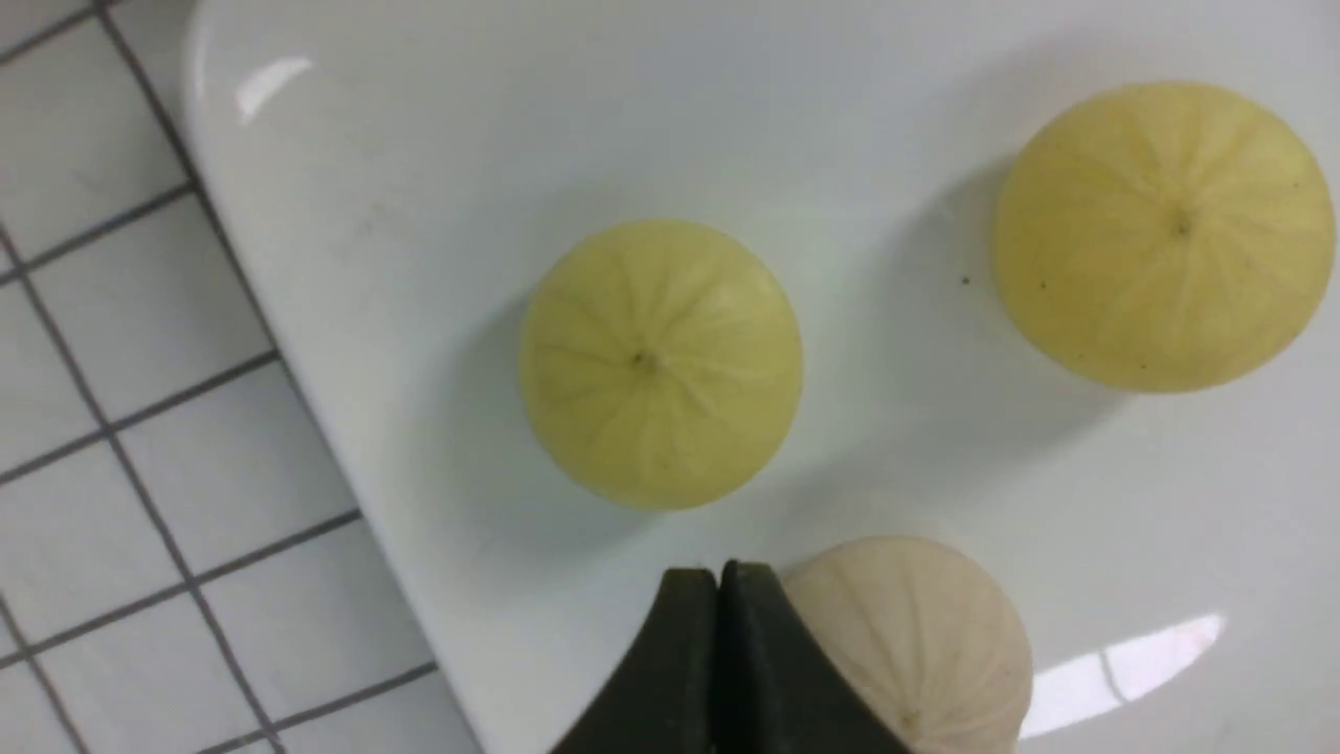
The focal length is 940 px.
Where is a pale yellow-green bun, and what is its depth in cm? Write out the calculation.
Pixel: (662, 362)
Opposite edges: (660, 221), (660, 509)
Apparent span = 509 − 221 = 288 px
True span ≈ 5.3 cm
Distance = focal length × true span / apparent span = 940 × 5.3 / 288 = 17.3 cm
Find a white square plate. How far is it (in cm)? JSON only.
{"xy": [420, 190], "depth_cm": 20.0}
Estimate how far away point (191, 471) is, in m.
0.224
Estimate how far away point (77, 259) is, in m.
0.217
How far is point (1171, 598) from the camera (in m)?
0.202
